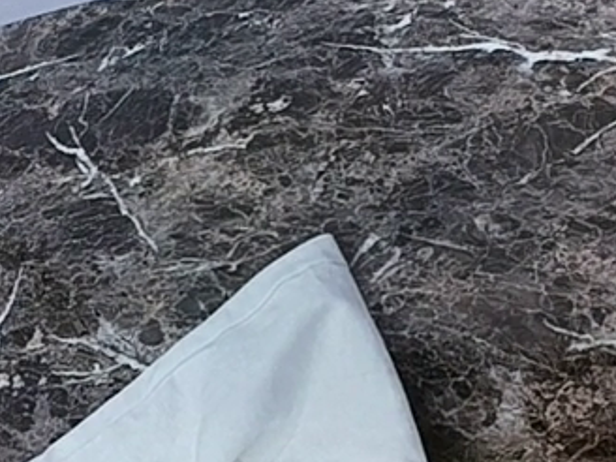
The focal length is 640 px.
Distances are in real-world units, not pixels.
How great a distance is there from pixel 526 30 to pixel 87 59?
355 mm

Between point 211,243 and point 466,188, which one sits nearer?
point 466,188

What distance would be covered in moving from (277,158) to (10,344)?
210 mm

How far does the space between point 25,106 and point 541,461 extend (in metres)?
0.474

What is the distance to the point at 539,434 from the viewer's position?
0.904 ft

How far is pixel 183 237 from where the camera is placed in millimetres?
388

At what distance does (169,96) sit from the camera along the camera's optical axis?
45.8 cm

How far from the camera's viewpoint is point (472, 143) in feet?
1.209

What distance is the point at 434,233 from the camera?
345 mm

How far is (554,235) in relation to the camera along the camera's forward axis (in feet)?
1.064

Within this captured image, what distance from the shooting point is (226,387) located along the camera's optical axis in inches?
12.17

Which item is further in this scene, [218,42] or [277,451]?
[218,42]

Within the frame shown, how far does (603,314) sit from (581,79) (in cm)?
15.7

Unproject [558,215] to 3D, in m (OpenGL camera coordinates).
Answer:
(0.135, 0.009, -0.330)

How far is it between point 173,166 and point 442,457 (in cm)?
25.4

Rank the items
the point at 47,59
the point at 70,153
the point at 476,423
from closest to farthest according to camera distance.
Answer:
the point at 476,423, the point at 70,153, the point at 47,59

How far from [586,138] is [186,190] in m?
0.249

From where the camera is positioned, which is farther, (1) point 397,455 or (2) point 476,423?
(2) point 476,423

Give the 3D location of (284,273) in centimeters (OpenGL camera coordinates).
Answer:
(-1.2, -2.2, -33.6)

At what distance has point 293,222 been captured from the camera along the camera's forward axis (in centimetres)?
37.2

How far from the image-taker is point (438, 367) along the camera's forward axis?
306 mm

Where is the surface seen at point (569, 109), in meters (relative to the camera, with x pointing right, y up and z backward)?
(0.158, 0.073, -0.362)

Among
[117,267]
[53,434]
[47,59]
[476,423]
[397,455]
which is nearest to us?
[397,455]
